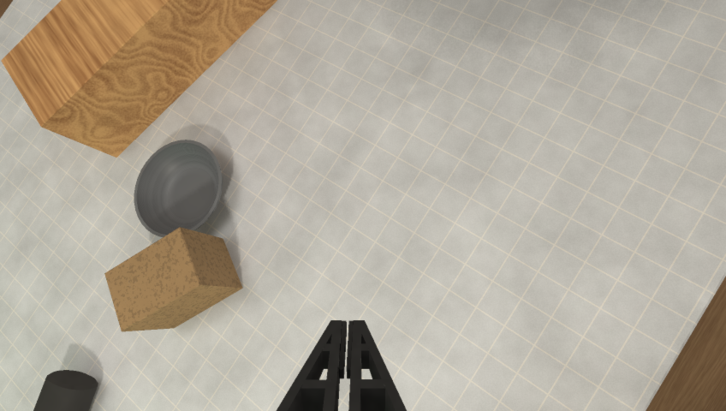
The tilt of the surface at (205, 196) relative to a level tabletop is 0 degrees.
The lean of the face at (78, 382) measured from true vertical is 1 degree.
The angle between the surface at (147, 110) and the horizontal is 90 degrees.
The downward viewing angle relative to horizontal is 70 degrees.
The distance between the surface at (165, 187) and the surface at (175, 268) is 12.2 centimetres.
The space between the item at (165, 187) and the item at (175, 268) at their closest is 1.0 centimetres.
